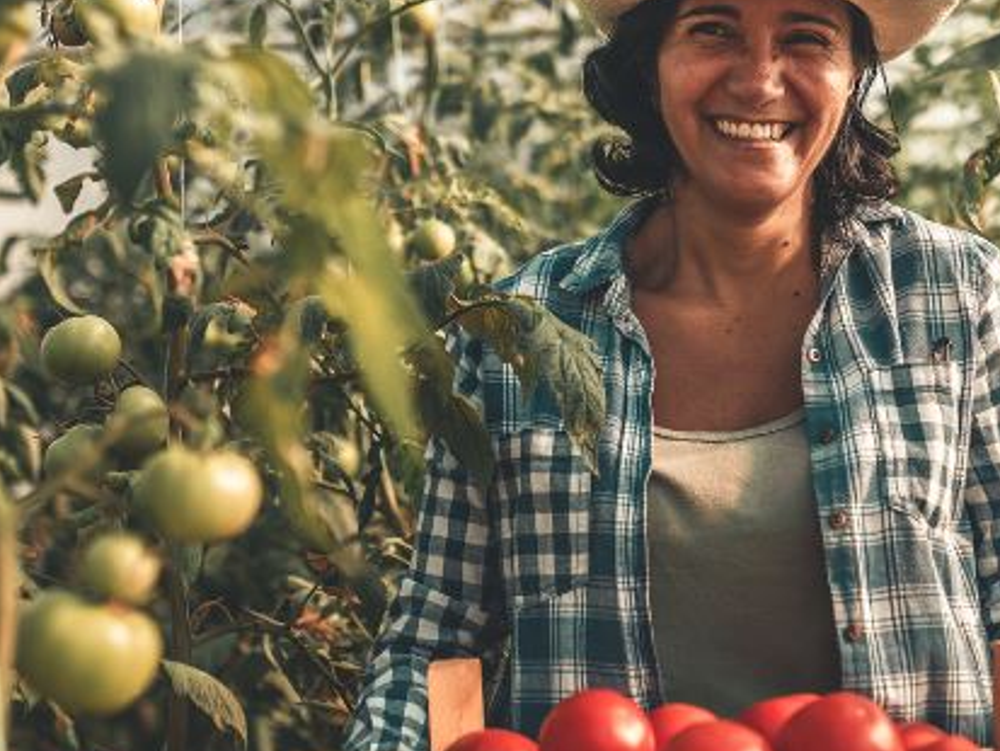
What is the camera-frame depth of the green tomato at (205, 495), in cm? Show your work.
Edges: (131, 495), (263, 495)
True size across the line of sight ≈ 9.4 cm
Size in the image = 263 - 131 = 132 px
Focal length ≈ 1550 px
Depth = focal length · true size / size in the image = 1550 · 9.4 / 132 = 110.4 cm
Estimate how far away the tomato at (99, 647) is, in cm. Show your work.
Edges: (17, 654), (162, 654)
True size across the line of sight ≈ 9.7 cm
Size in the image = 162 - 17 = 145 px
Depth = focal length · true size / size in the image = 1550 · 9.7 / 145 = 103.7 cm
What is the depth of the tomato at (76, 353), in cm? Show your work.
Edges: (39, 349), (123, 349)
True size across the line of sight ≈ 10.3 cm
Size in the image = 123 - 39 = 84 px
Depth = focal length · true size / size in the image = 1550 · 10.3 / 84 = 190.1 cm
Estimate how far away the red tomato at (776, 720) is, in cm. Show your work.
Edges: (768, 742), (820, 694)
True size across the line of sight ≈ 7.0 cm
Size in the image = √((820 - 768)² + (742 - 694)²) = 71 px
Depth = focal length · true size / size in the image = 1550 · 7.0 / 71 = 152.8 cm
